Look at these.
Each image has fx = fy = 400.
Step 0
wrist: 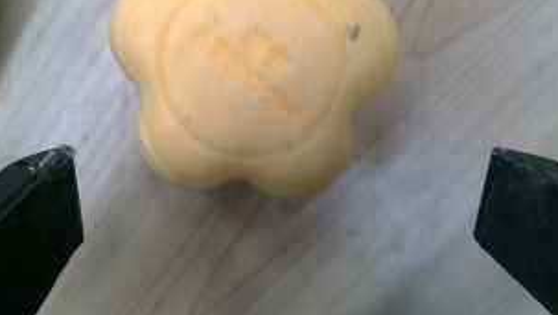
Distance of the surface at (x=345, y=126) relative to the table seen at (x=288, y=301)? 0.070 m
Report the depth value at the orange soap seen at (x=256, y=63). 0.082 m
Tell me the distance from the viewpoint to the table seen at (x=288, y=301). 0.133 m
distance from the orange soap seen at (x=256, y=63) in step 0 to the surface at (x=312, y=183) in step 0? 0.030 m
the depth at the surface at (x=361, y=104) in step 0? 0.093 m
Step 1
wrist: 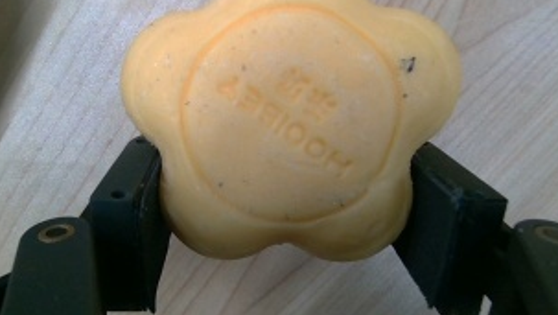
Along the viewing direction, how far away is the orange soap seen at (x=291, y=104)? 0.061 m
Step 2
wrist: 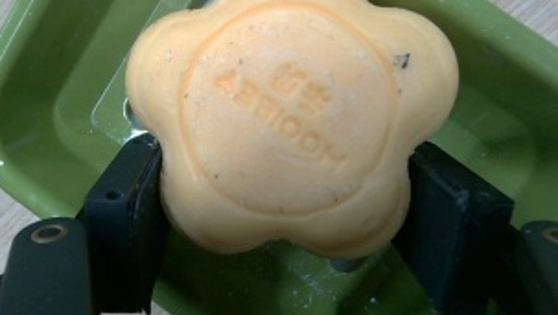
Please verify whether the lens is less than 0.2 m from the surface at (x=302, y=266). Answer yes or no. Yes
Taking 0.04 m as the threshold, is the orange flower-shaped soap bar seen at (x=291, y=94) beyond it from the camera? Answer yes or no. Yes
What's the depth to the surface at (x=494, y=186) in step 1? 0.125 m
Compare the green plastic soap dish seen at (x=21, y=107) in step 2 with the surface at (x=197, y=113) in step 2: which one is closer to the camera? The surface at (x=197, y=113) in step 2
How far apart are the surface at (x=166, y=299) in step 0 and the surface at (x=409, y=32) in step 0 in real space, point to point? 0.112 m
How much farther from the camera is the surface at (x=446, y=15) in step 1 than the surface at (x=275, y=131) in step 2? 0.051 m
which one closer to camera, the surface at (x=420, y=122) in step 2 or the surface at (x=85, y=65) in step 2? The surface at (x=420, y=122) in step 2
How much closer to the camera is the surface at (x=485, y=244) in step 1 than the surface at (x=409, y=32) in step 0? 0.043 m
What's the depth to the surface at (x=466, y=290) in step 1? 0.077 m
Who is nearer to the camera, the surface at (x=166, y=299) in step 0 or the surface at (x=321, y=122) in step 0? The surface at (x=321, y=122) in step 0
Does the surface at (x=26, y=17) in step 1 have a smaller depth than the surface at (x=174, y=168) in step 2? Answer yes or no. No
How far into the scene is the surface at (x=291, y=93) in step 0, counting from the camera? 0.084 m
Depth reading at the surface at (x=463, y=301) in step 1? 0.078 m
